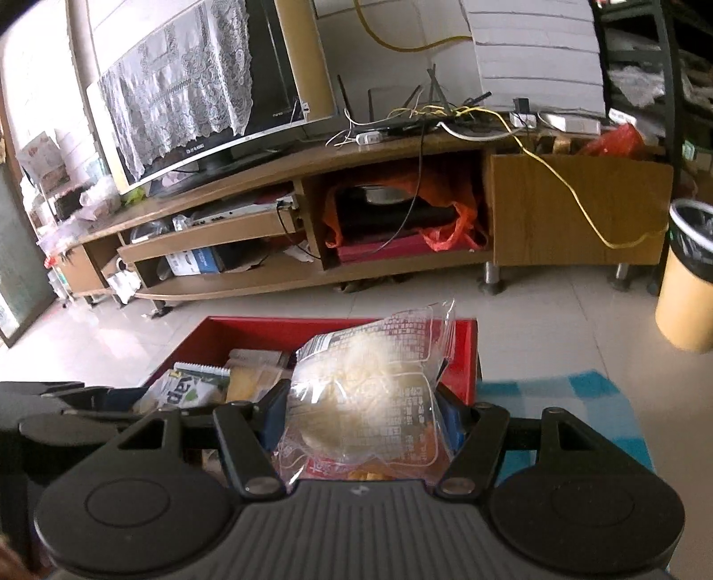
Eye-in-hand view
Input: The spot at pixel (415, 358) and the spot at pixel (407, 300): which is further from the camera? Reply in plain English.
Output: My answer is the spot at pixel (407, 300).
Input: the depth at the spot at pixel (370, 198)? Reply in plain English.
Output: It's about 29.3 inches away.
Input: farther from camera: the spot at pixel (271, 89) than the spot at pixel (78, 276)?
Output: No
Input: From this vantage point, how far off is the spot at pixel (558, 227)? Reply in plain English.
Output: I'd say 21.9 inches.
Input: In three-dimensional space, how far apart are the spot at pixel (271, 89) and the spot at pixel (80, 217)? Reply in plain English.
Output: My estimate is 37.1 inches.
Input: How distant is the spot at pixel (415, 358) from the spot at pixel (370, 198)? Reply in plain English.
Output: Straight line: 26.8 inches.
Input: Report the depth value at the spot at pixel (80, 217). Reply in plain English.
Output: About 37.1 inches from the camera.
